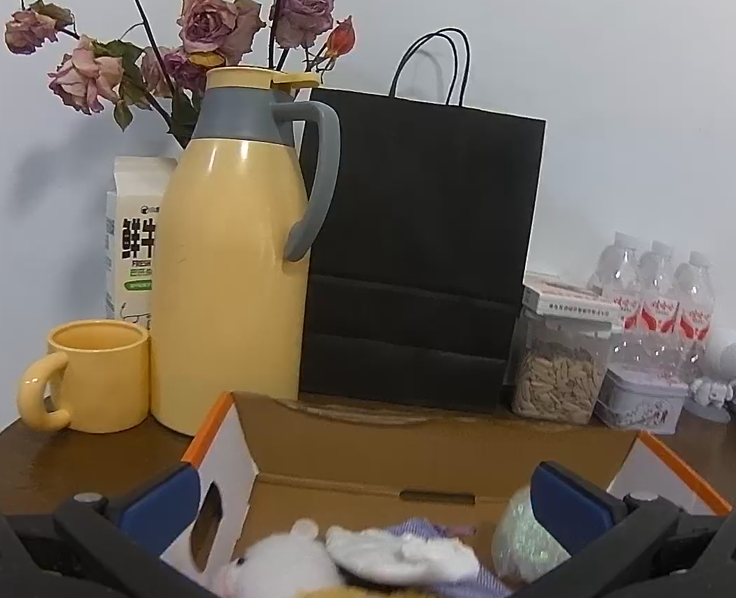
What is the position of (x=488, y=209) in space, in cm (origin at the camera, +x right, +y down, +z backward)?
(12.6, -9.5, -53.2)

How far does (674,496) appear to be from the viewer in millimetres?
308

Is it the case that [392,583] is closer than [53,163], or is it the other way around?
[392,583]

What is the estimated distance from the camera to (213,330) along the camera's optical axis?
1.333ft

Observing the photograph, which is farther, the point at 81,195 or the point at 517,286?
the point at 81,195

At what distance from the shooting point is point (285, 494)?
1.164ft

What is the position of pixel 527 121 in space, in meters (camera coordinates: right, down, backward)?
(0.166, -0.188, -0.507)

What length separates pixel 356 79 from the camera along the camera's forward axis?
2.004ft

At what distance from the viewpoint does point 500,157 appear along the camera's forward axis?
520mm

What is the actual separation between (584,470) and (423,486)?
0.440 ft

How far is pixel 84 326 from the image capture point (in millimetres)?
446

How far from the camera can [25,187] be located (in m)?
0.641

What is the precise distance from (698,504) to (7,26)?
2.521ft

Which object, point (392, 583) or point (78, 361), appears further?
point (78, 361)

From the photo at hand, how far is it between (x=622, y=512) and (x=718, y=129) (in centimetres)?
75.7

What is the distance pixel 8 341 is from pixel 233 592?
705mm

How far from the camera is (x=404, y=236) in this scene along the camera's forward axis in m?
0.546

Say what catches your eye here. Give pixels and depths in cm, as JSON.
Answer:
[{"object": "yellow jug", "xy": [230, 289], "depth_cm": 40.2}, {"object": "fluffy white toy", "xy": [279, 561], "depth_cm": 22.1}]
